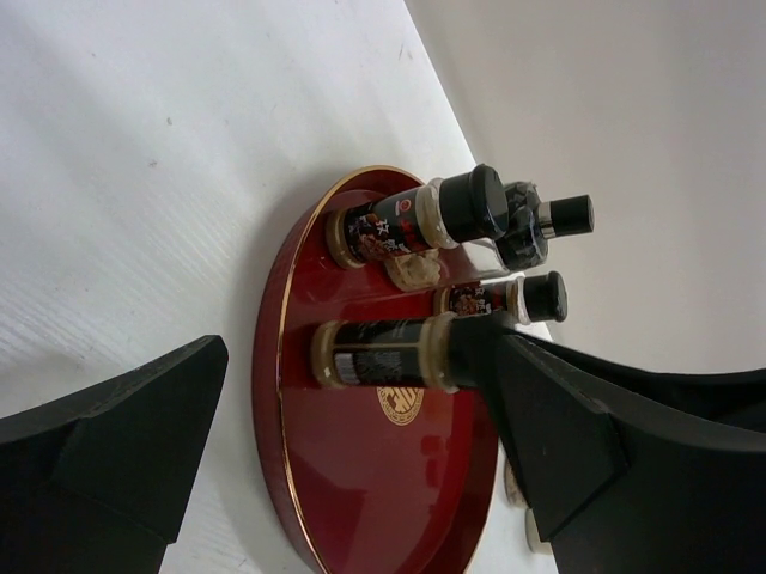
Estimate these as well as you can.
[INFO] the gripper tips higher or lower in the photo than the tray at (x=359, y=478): higher
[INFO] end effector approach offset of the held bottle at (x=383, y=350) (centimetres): 4.0
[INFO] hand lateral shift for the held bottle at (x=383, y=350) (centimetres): right by 0.9
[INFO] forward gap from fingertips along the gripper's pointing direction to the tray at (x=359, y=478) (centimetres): 1.2
